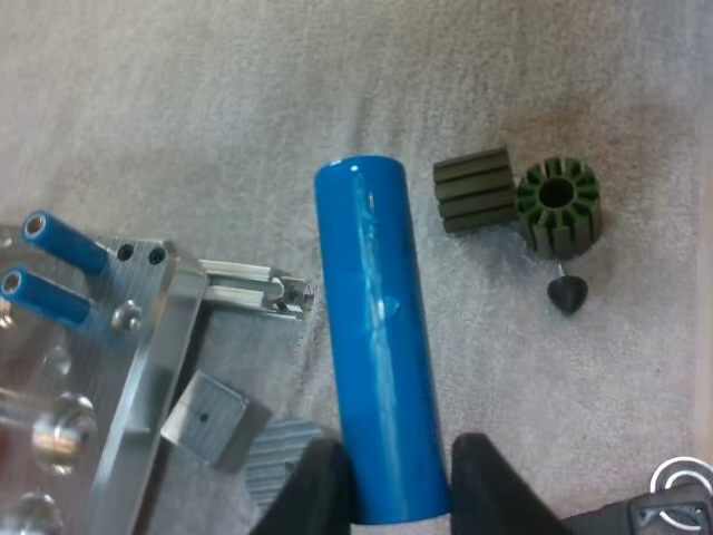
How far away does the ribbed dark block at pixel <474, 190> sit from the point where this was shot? roughly 35.9 cm
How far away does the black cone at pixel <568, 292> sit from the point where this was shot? roughly 34.0 cm
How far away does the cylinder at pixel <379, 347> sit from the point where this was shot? roughly 10.1 cm
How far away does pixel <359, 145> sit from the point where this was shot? roughly 43.2 cm
